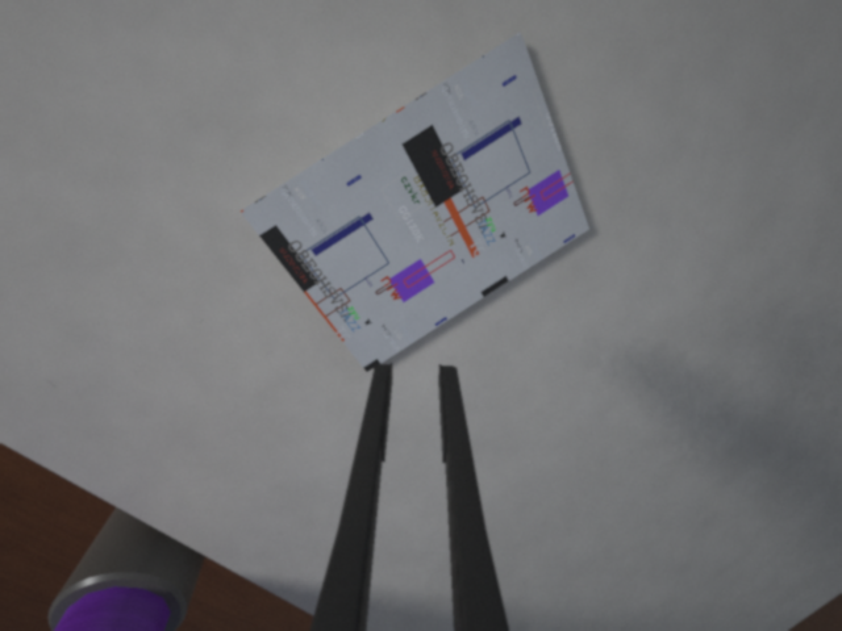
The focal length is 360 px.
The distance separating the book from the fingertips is 5.6 inches.
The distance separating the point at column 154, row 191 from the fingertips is 7.6 inches.
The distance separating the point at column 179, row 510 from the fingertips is 10.9 inches.
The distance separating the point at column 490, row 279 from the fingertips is 6.1 inches.
